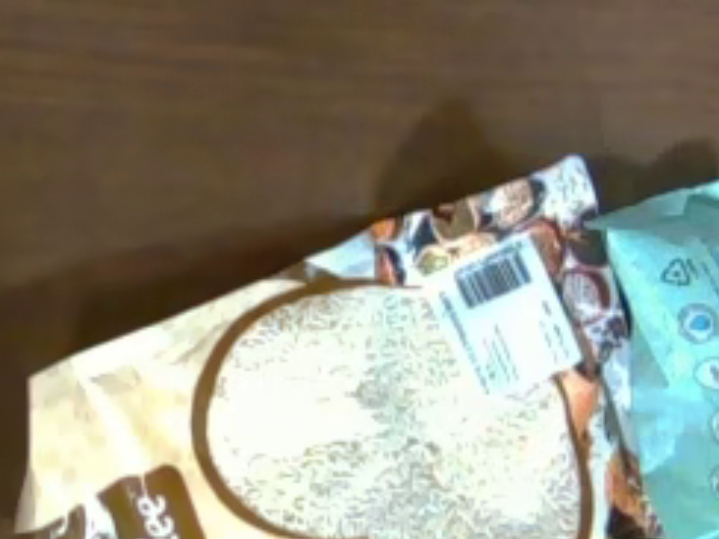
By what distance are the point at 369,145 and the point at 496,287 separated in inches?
2.61

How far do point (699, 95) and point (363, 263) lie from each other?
15.1cm

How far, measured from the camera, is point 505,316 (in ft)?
1.162

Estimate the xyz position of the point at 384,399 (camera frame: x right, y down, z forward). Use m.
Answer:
(0.007, 0.045, 0.342)

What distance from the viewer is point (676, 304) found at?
1.141 feet

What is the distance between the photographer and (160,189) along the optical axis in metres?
0.322

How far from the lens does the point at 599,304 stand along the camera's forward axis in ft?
1.187

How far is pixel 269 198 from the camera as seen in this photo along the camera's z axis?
336 mm

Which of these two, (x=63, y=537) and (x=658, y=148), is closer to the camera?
(x=63, y=537)

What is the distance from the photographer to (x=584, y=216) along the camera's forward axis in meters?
0.353

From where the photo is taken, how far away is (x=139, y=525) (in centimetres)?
30.3

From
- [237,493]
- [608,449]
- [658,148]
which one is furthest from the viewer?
[658,148]

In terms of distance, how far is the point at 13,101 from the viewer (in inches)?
11.85

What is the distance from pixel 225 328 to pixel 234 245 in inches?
1.28

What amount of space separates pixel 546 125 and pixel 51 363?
200 mm

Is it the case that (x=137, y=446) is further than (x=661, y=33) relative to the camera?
No

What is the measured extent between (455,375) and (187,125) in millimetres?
128

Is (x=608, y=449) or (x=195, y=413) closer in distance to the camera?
(x=195, y=413)

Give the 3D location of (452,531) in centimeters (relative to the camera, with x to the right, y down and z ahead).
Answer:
(3.0, 9.1, 34.7)

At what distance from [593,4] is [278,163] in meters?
0.134

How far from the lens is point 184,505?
310mm

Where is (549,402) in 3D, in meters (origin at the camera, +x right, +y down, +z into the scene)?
(0.064, 0.047, 0.359)

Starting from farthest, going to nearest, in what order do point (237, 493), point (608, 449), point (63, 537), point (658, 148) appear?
point (658, 148), point (608, 449), point (237, 493), point (63, 537)
